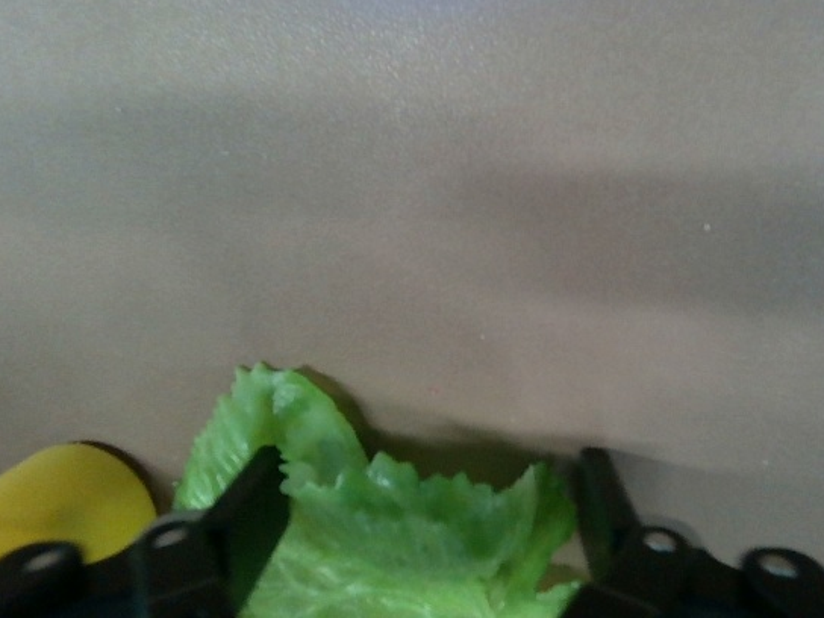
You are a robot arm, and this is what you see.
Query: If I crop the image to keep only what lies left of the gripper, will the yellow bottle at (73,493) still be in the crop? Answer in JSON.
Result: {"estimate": "yes"}
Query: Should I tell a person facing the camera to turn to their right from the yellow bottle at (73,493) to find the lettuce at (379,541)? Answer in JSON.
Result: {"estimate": "no"}
